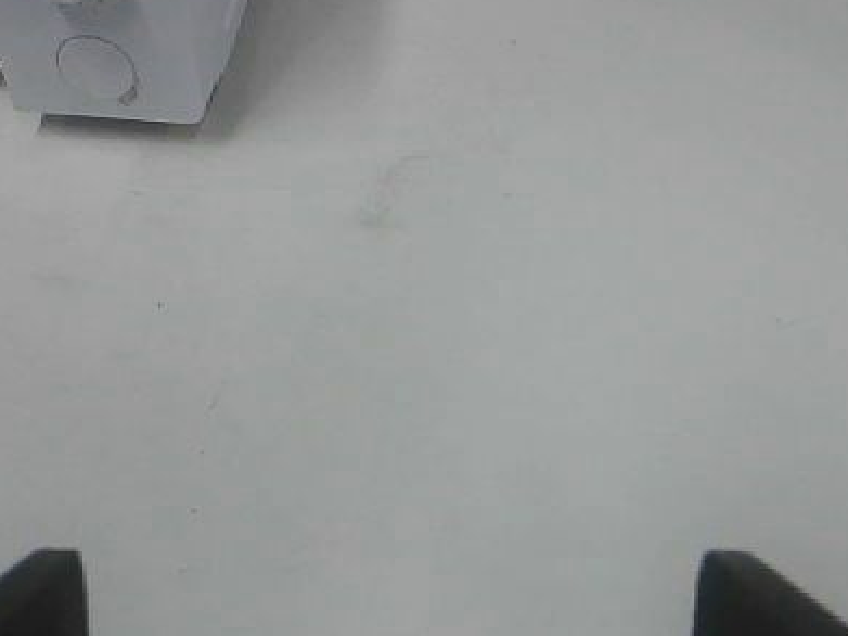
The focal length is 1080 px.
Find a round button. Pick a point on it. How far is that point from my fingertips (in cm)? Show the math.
Where the fingertips would meet: pixel (396, 625), depth ≈ 12.0 cm
Round button: pixel (94, 68), depth ≈ 49.9 cm
Ahead = object depth − fingertip depth = 49.9 − 12.0 = 37.9 cm
Right of the fingertips ≈ -13.8 cm
Down from the fingertips ≈ -15.7 cm
Total distance = √(ahead² + right² + down²) = √(37.9² + (-13.8)² + (-15.7)²) = 43.3 cm
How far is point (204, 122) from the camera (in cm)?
54.9
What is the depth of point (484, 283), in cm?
47.9
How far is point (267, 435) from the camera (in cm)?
42.3
